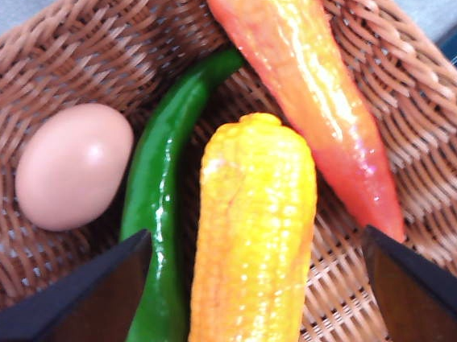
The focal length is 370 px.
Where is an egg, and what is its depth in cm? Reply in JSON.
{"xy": [70, 171], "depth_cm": 15.7}
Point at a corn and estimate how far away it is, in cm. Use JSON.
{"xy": [258, 184], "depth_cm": 13.3}
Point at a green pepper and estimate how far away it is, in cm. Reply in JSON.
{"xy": [161, 318], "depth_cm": 15.0}
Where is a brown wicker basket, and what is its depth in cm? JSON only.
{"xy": [111, 44], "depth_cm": 17.2}
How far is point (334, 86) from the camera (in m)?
0.15
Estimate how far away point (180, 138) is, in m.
0.17
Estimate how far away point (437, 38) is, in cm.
19.8
